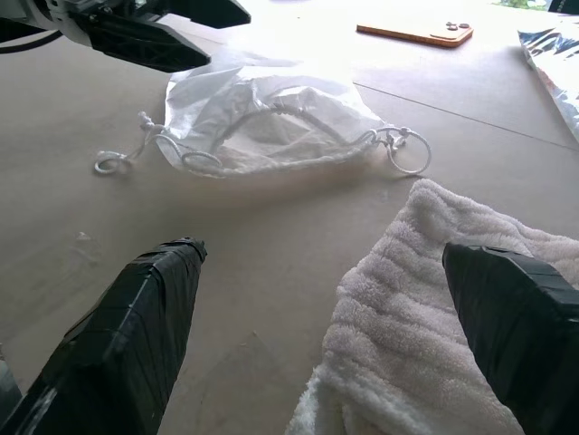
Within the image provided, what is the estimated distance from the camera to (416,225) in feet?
0.599

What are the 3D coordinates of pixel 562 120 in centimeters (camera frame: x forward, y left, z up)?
(30.9, -24.3, 8.4)

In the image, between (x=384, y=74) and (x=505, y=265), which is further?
(x=384, y=74)

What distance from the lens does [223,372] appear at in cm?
15.5

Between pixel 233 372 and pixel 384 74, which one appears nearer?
pixel 233 372

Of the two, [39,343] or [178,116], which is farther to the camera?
[178,116]

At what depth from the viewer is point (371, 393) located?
128mm

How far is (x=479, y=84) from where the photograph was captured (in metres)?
0.373

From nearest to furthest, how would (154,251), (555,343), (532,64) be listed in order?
1. (555,343)
2. (154,251)
3. (532,64)

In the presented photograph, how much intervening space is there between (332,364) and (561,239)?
0.130 meters

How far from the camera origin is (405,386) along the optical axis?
0.127 m

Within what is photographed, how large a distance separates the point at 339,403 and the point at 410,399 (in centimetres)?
2.5

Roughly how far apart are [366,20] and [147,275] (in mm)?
594

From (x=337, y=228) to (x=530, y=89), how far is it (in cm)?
29.0

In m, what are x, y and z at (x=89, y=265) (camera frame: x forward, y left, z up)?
(0.210, 0.116, -0.029)

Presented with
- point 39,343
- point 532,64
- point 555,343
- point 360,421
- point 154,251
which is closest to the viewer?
point 555,343

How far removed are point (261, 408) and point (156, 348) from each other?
0.092m

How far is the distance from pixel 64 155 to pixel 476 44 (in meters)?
0.503

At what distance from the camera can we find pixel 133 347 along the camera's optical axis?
6.0cm

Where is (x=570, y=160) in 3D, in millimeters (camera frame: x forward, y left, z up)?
(265, -215, 42)

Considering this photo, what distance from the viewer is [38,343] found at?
17.9cm

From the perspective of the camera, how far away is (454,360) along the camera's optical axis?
0.127 meters

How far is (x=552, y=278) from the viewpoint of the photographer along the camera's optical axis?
0.069 meters
